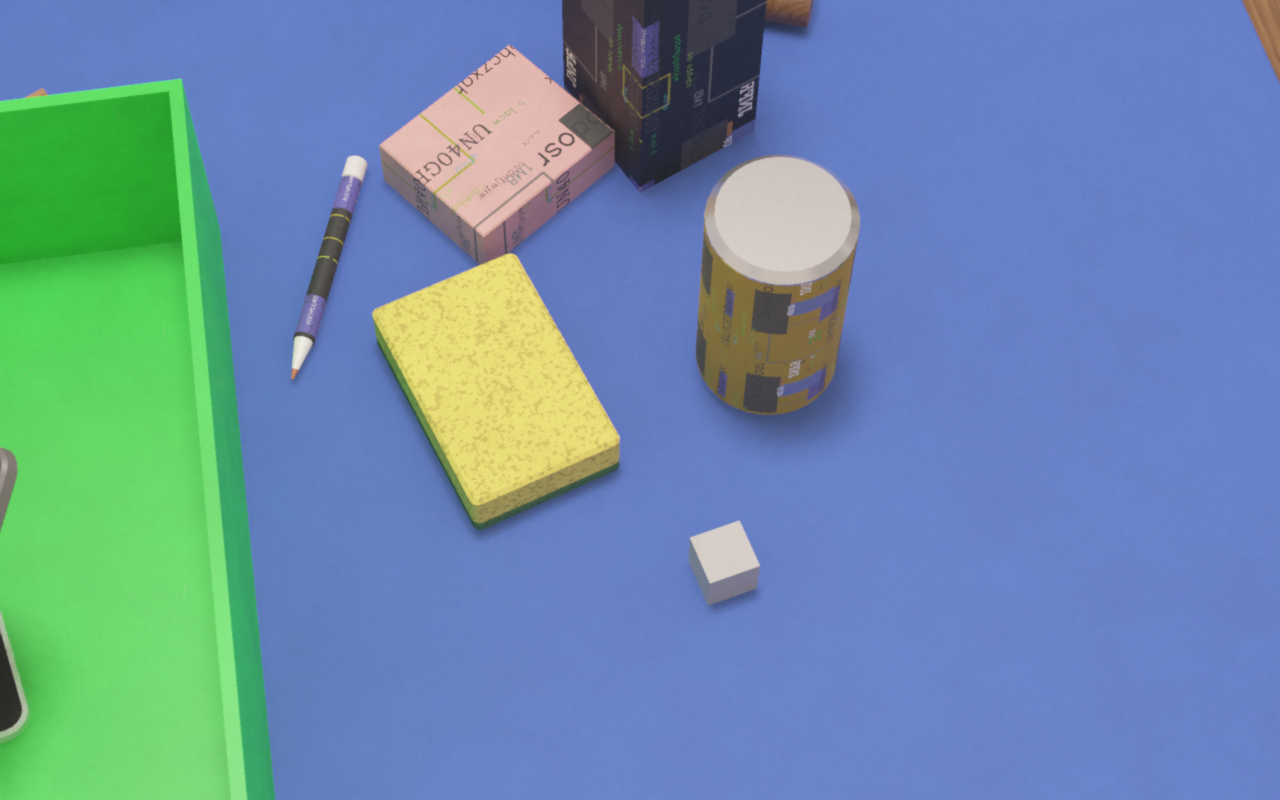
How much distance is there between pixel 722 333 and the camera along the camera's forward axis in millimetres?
1049

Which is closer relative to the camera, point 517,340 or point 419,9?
point 517,340

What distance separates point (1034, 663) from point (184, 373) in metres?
0.409

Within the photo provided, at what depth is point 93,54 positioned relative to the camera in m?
1.194

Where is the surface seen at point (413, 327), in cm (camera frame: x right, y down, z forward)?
(-10.3, -3.3, 108.7)

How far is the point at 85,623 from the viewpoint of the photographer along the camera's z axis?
1.041 m

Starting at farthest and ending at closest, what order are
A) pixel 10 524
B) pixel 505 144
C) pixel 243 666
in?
pixel 505 144
pixel 10 524
pixel 243 666

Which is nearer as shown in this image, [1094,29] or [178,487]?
[178,487]

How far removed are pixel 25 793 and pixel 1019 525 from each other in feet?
1.473

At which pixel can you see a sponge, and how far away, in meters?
[496,391], 1.071 meters

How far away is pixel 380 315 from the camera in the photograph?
1090 millimetres

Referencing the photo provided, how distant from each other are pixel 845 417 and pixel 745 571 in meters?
0.104

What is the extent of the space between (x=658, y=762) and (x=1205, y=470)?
0.288 metres

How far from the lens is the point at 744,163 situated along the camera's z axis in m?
1.022

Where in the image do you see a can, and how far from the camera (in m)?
(774, 283), 0.995 m

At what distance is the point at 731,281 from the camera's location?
3.307 ft

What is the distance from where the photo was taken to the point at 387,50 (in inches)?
47.16

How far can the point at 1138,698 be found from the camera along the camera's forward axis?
1.034m

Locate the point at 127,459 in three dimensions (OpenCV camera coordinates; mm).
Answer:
(-232, 27, 1080)
